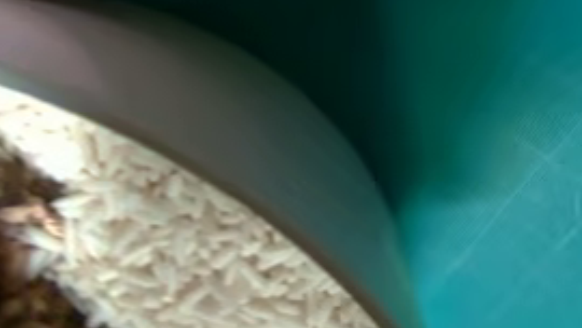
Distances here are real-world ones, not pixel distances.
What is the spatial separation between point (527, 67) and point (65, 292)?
77 millimetres

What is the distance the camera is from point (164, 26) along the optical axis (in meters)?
0.103

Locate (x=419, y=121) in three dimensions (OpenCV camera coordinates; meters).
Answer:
(0.020, -0.007, 0.109)

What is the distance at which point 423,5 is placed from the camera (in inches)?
3.93

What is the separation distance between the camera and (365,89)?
10.8 centimetres

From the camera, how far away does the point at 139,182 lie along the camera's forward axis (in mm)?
107

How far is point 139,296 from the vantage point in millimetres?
115

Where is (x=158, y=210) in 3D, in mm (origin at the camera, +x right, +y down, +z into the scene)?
(-19, 7, 109)

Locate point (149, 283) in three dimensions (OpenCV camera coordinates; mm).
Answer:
(-21, 18, 114)

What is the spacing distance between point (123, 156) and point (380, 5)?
1.66 inches

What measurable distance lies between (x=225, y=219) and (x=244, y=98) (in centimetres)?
2.3

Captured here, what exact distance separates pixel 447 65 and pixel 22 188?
0.064 meters

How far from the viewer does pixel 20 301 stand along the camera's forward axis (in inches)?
4.50

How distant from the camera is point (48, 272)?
0.374ft

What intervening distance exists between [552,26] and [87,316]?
0.083 metres

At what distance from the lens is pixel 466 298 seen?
0.126 meters

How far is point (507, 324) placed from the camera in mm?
128
